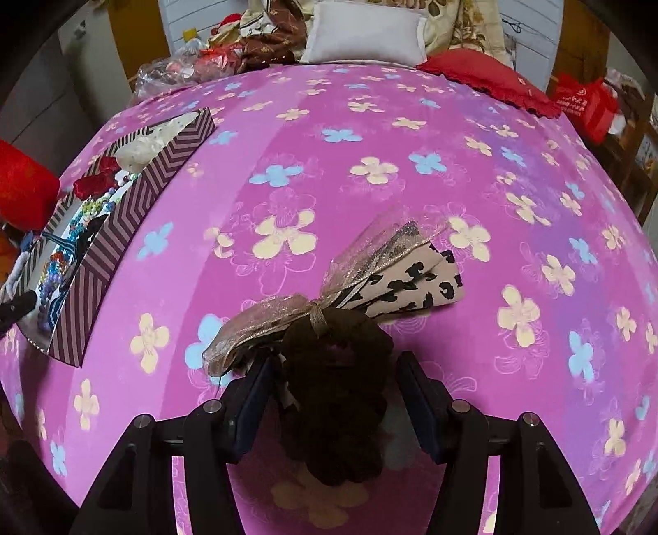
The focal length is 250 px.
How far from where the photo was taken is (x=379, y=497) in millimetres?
92

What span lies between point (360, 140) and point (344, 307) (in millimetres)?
200

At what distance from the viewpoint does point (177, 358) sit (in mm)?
129

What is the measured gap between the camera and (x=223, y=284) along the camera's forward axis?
0.152 m

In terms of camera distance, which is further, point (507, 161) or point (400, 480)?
point (507, 161)

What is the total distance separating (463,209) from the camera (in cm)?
17.7

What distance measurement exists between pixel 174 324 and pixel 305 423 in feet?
0.352

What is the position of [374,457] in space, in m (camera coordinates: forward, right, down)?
(0.091, 0.018, 0.071)

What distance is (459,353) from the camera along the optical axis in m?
0.125

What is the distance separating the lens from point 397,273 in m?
0.113

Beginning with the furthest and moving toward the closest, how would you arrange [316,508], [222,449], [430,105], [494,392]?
[430,105], [494,392], [316,508], [222,449]

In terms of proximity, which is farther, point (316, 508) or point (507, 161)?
point (507, 161)

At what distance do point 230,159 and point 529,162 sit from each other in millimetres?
367

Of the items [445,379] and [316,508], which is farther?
[445,379]

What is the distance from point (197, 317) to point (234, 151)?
0.632 ft

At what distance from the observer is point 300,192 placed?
0.620 ft

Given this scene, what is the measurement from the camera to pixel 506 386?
0.113 m

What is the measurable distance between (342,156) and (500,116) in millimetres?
362

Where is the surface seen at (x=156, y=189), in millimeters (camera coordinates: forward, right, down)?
(198, -179, -105)

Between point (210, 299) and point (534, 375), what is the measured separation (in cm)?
21.0

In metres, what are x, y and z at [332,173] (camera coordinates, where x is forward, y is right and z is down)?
(0.200, 0.001, -0.101)

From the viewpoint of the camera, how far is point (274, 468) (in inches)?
4.00

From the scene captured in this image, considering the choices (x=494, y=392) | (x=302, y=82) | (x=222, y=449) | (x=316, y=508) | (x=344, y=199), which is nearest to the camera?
(x=222, y=449)
